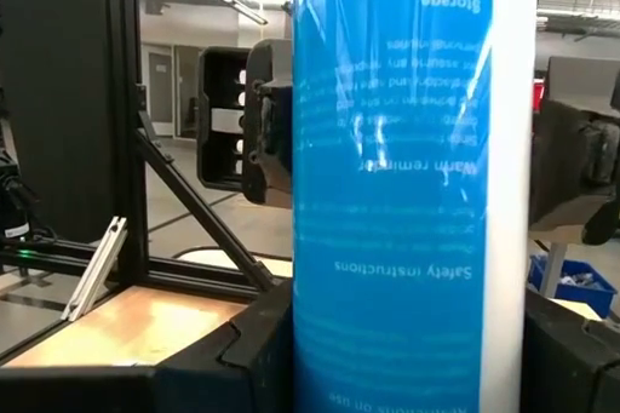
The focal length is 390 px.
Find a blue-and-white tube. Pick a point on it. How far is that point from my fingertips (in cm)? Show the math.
Where the fingertips would meet: pixel (393, 286), depth ~ 10.9 cm
Blue-and-white tube: pixel (414, 68), depth ~ 6.5 cm
Forward = object depth - fingertip depth = 6.5 - 10.9 = -4.4 cm
Right of the fingertips ~ -0.1 cm
Down from the fingertips ~ -4.4 cm
Distance = sqrt(forward**2 + right**2 + down**2) = sqrt((-4.4)**2 + (-0.1)**2 + (-4.4)**2) = 6.2 cm
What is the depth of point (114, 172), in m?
0.550
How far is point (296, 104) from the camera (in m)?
0.077
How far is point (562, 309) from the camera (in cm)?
7.9
